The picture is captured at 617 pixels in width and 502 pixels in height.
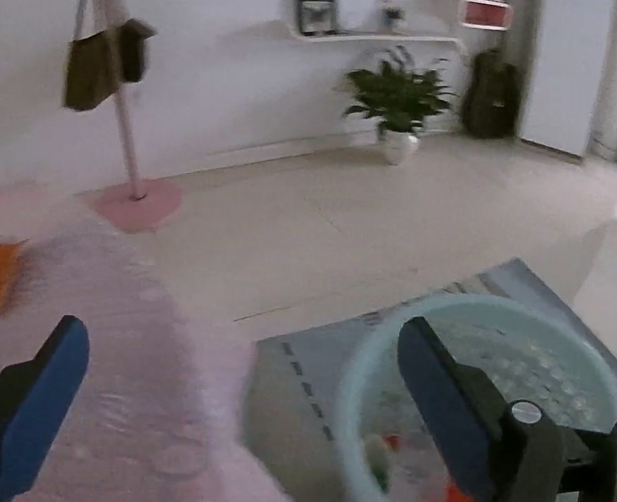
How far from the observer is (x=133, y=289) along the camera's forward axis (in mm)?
256

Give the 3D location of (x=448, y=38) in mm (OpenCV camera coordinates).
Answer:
(713, -995, 1808)

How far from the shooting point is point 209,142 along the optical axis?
1718 mm

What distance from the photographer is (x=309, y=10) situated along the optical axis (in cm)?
152.8

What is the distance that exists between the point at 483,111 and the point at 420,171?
65.9 cm

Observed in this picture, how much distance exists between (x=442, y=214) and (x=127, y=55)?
1.278 meters

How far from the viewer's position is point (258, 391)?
1.819 feet

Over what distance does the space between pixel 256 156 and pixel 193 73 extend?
1.562ft

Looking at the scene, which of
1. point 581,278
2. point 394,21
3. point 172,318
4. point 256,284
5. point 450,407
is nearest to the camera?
point 450,407

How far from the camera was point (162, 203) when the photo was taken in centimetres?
153.8

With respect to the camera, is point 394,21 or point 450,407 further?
point 394,21

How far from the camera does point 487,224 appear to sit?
5.153 feet

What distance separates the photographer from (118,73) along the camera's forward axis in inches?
46.99

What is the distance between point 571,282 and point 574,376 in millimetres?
529

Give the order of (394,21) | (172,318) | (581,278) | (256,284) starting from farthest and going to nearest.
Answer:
(394,21) → (256,284) → (581,278) → (172,318)

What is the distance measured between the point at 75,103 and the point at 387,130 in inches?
49.98

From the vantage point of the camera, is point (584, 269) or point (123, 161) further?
point (123, 161)

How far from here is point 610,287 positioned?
751mm

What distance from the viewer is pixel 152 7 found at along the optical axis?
1294mm

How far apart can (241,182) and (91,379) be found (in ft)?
5.101

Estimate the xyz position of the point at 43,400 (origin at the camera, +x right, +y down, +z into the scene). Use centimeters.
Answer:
(-5.5, 3.4, 7.5)

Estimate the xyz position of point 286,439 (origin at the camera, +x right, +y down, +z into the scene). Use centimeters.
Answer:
(-2.1, 23.7, 50.1)

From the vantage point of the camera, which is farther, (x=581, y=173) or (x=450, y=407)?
(x=581, y=173)
